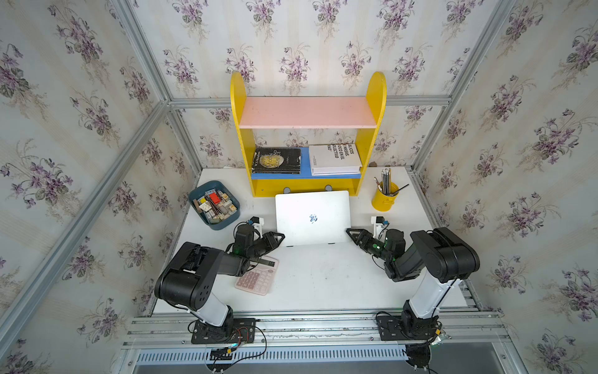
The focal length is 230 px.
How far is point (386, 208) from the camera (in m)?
1.061
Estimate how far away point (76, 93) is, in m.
0.589
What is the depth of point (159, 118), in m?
0.866
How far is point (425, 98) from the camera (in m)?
0.965
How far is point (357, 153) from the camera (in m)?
1.037
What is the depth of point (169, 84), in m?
0.920
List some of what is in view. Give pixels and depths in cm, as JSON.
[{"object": "black book gold emblem", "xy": [266, 160], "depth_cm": 104.2}, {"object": "yellow pencil cup", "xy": [382, 202], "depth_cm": 100.1}, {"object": "white paperback book", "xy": [323, 160], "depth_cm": 101.1}, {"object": "yellow pink blue shelf", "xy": [252, 113], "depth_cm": 85.5}, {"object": "teal bin of blocks", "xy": [214, 203], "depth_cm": 104.3}, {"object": "aluminium mounting rail", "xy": [169, 341], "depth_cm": 72.6}]
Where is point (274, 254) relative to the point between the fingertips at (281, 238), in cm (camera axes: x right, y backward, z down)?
-2.9, -0.1, 6.6
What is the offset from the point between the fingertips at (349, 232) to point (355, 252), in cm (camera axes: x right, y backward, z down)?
2.3, 0.7, 7.7
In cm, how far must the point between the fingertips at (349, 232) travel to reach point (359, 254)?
9.1
